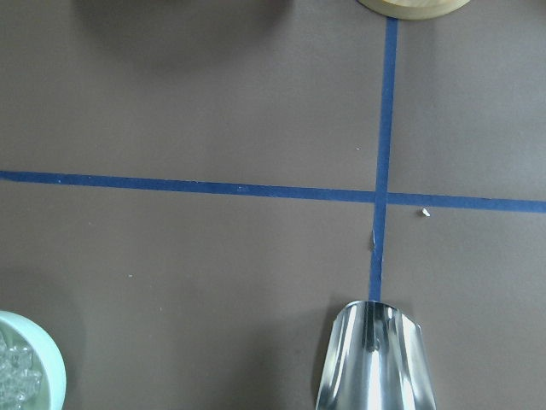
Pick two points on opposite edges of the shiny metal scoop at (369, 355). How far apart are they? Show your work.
Real size ~ 8.0 cm
Edge pixels: (326, 355), (425, 355)
Size in the image = 425 - 326 = 99 px
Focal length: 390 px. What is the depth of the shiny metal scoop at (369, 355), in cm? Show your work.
Depth = focal length * real size / size in the image = 390 * 8.0 / 99 = 31.5 cm
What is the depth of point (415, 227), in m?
0.34
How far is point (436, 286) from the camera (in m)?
0.33
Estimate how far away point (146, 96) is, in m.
0.35
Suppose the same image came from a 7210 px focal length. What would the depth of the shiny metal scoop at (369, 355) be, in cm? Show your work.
Depth = focal length * real size / size in the image = 7210 * 8.0 / 99 = 582.6 cm
